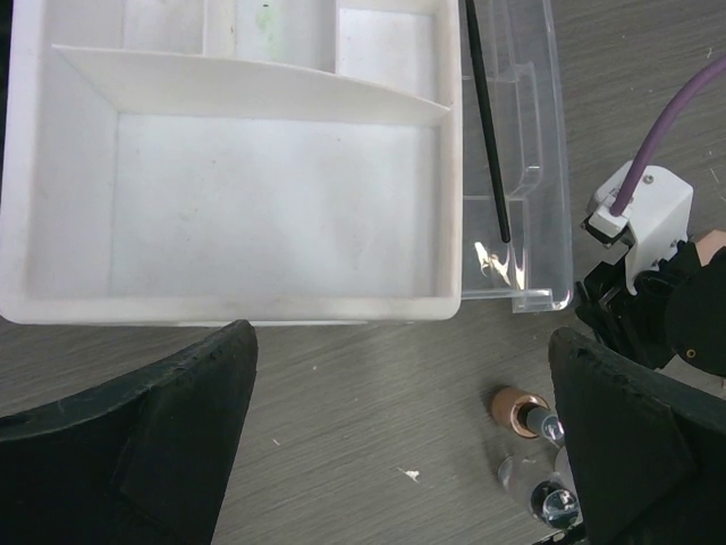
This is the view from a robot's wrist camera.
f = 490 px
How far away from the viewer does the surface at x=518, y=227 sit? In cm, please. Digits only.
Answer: 29.8
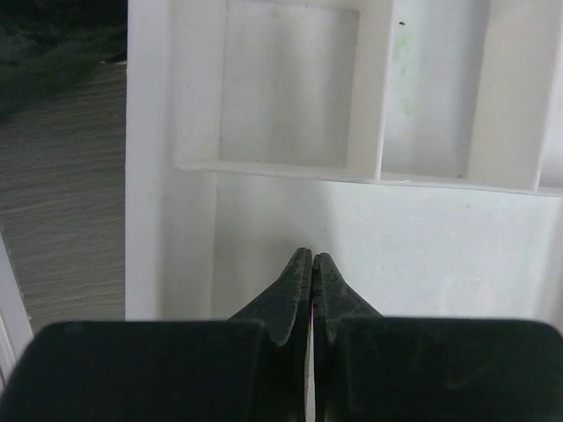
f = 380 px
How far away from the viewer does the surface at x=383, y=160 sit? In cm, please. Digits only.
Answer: 14.9
